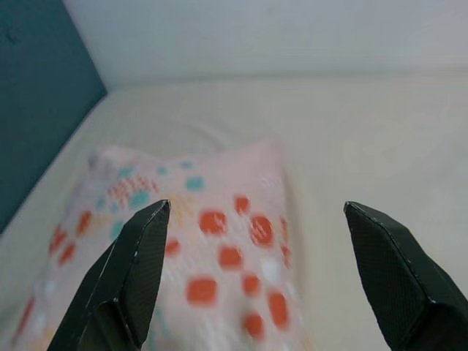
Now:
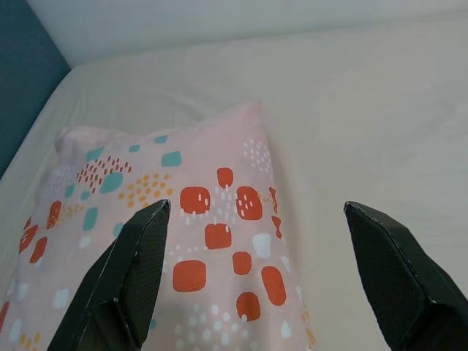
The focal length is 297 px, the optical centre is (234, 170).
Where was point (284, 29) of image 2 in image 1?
[307, 73]
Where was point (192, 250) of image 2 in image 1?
[206, 268]
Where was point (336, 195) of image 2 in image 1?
[344, 233]
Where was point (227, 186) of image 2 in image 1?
[243, 213]
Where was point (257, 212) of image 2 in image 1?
[268, 240]
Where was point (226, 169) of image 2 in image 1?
[243, 197]
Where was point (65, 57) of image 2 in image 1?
[104, 82]
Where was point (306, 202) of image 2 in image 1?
[315, 237]
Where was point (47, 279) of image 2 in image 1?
[73, 281]
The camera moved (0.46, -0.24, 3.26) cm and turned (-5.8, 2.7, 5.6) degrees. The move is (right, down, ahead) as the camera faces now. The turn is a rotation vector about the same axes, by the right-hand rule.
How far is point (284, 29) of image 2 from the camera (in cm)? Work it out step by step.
In image 1: (307, 73)
Lens distortion: small
Without the rotation = (307, 73) rotated by (5.8, -2.7, -5.6) degrees = (283, 33)
Parallax in y = 33 - 29 = 4 px, too small to triangulate
Estimated depth ≈ 82.4 cm
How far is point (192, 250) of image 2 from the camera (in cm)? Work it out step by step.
In image 1: (206, 268)
Lens distortion: small
Without the rotation = (206, 268) rotated by (5.8, -2.7, -5.6) degrees = (201, 239)
Parallax in y = 239 - 250 = -11 px
Pixels from centre = 239 - 170 = 69 px
Depth = (focal length · move down - pixels from centre · move ahead) / parallax = (297 · (-0.24) - 69 · 3.26) / (-11) = (-71.28 - 224.94) / (-11) = -296.22 / (-11) = 26.9 cm
